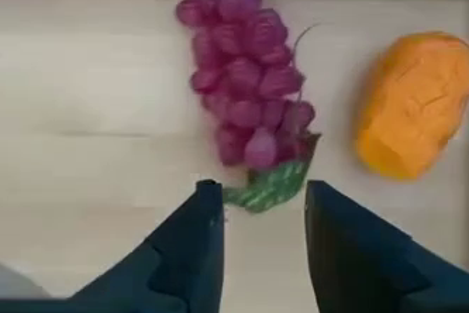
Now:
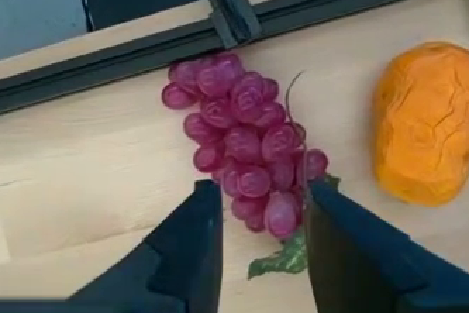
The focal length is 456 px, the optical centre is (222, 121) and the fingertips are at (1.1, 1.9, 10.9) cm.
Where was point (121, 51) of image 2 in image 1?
out of view
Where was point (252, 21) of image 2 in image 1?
out of view
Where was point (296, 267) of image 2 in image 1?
[258, 206]
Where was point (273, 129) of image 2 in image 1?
[278, 67]
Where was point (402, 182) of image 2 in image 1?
[380, 149]
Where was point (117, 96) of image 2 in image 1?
out of view
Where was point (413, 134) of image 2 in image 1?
[403, 108]
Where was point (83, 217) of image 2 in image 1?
[62, 110]
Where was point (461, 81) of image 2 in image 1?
[458, 72]
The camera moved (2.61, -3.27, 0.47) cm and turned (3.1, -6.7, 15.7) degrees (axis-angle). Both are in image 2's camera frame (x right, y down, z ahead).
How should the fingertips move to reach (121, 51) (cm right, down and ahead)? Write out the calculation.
In image 1: out of view, so can't triangulate
Depth ≈ 28.8 cm
Right of the camera = (x - centre x) * depth / focal length = (121 - 222) * 28.8 / 456 = -6.4 cm
Down from the camera = (y - centre y) * depth / focal length = (51 - 121) * 28.8 / 456 = -4.4 cm
From the fingertips = (right, down, depth) - fingertips = (-6.4, -4.4, 28.8) - (1.1, 1.9, 10.9) = (-7.5, -6.3, 17.9) cm
Between the fingers? no
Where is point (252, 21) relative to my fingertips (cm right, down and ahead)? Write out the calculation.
In image 1: out of view, so can't triangulate
Depth ≈ 26.5 cm
Right of the camera = (x - centre x) * depth / focal length = (252 - 222) * 26.5 / 456 = 1.7 cm
Down from the camera = (y - centre y) * depth / focal length = (21 - 121) * 26.5 / 456 = -5.8 cm
From the fingertips = (right, down, depth) - fingertips = (1.7, -5.8, 26.5) - (1.1, 1.9, 10.9) = (0.6, -7.7, 15.6) cm
Between the fingers? no
